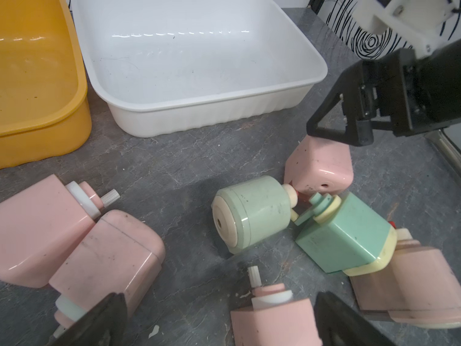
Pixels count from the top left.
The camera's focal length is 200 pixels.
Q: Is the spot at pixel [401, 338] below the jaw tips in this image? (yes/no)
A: Yes.
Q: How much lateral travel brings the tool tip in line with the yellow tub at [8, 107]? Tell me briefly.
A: About 27.2 centimetres to the left.
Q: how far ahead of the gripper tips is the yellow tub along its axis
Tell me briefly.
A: Approx. 21.5 centimetres.
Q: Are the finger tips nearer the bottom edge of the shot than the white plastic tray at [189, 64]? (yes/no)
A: Yes.
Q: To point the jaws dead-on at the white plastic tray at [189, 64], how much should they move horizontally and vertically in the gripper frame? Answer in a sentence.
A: You'd move 5.4 centimetres to the left and 10.3 centimetres up.
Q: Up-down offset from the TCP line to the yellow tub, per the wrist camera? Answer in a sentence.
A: You need 5.2 centimetres up.
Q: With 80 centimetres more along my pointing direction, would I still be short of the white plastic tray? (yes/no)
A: No
